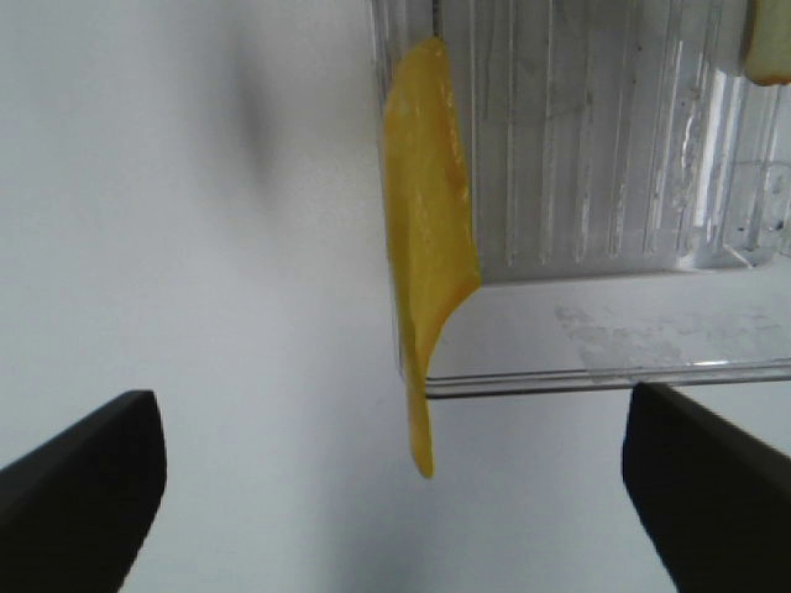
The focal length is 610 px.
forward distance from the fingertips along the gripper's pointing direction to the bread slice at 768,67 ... 0.071 m
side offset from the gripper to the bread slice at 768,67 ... 0.102 m right
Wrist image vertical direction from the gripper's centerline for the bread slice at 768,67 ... up
